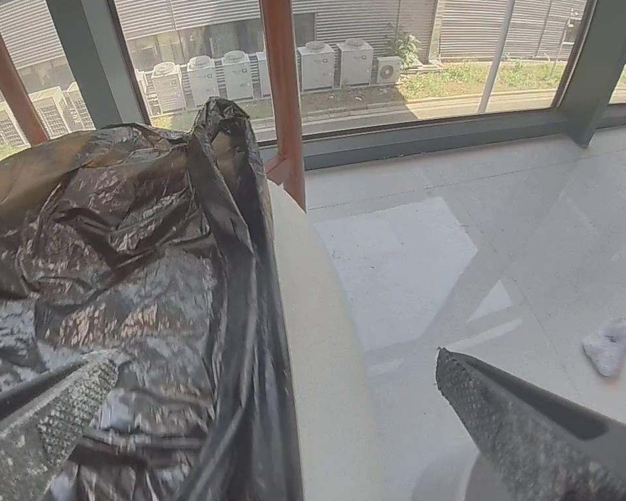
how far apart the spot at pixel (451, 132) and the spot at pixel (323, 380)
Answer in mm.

986 mm

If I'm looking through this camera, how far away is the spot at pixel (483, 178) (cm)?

92.8 cm

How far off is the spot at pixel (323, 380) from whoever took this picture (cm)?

18.2 cm

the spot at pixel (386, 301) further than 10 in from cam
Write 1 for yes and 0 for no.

1

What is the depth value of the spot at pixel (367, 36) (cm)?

73.9 cm

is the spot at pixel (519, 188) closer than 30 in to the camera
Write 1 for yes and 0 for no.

0

